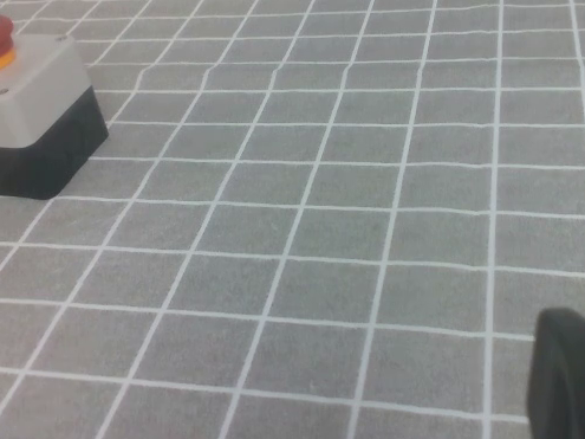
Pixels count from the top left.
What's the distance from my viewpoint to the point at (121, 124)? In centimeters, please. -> 44.5 centimeters from the camera.
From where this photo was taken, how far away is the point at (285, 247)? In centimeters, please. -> 33.2 centimeters, roughly.
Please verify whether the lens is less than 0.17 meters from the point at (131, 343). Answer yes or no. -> no
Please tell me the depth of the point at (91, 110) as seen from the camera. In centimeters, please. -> It's roughly 41.8 centimeters from the lens.
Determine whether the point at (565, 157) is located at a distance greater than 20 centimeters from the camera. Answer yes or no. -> yes
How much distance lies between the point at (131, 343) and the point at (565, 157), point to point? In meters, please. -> About 0.223 meters.
